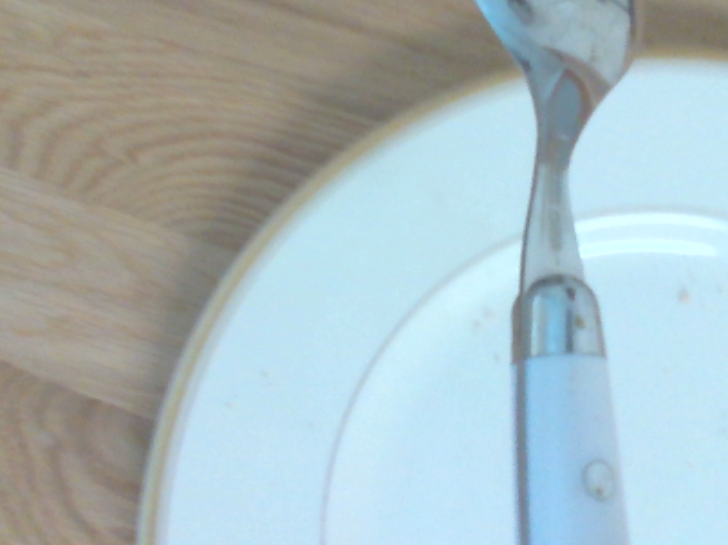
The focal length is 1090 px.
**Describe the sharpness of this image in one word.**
Blurry

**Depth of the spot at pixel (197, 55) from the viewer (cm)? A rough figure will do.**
32

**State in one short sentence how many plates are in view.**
There is one plate in view.

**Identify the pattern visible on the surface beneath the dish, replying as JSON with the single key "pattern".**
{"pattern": "wood grain"}

